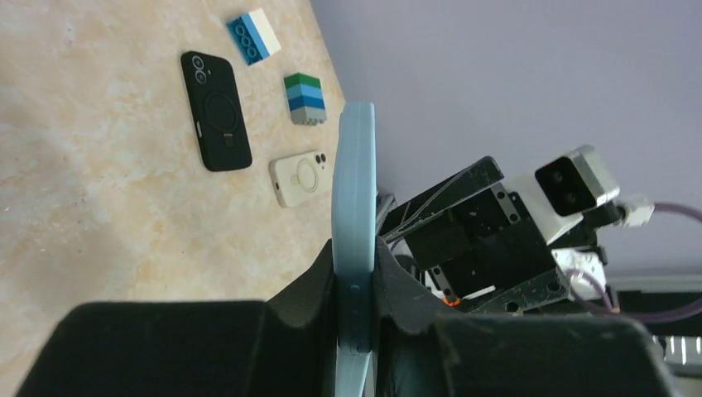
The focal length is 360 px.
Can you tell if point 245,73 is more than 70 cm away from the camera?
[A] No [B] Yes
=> [A]
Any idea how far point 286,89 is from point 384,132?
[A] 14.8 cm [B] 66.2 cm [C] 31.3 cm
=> [C]
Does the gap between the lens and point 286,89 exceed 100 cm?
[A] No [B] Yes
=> [A]
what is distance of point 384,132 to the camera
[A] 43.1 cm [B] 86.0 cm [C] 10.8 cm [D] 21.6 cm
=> [B]
